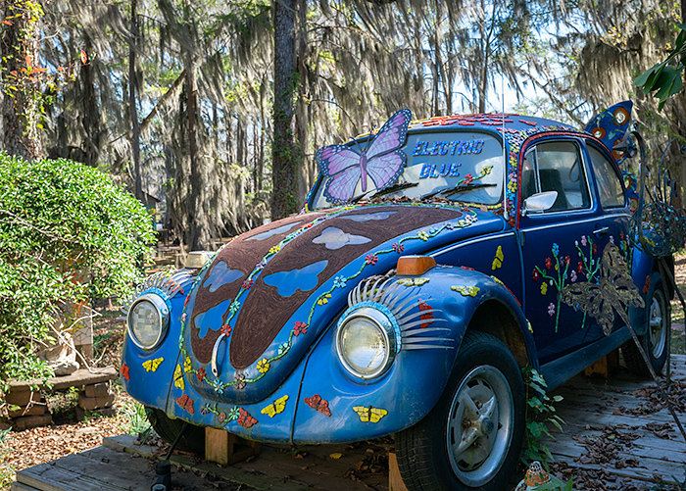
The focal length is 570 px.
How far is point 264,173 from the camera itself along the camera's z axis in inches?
1341

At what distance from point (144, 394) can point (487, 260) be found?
1.90m

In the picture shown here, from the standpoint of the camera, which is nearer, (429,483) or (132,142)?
(429,483)

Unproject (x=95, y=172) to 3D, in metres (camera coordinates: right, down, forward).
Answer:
(-2.64, -0.77, 6.11)

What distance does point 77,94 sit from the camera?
43.6 feet

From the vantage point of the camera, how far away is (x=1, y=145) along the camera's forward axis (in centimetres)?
707

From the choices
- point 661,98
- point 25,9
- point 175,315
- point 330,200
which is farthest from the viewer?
point 25,9

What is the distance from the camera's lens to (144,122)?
49.6 ft

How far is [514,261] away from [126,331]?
217cm

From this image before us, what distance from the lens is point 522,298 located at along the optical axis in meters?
3.29

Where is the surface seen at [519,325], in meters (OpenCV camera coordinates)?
(0.88, 0.40, 2.85)

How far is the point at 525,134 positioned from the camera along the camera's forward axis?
3.63m

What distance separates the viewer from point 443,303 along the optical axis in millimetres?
2369

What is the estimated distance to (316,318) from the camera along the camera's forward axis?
252 cm

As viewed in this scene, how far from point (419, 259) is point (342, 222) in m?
0.68

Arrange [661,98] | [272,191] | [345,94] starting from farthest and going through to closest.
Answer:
[345,94], [272,191], [661,98]

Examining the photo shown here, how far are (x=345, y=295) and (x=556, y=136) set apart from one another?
2.23 m

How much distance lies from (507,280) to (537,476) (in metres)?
1.28

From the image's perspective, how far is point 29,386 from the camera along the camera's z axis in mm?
5418

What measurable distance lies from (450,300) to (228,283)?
1154 millimetres

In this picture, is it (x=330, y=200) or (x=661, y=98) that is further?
(x=330, y=200)

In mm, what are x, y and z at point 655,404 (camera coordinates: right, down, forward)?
(2217, 1128, 4066)

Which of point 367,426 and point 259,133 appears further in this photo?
point 259,133
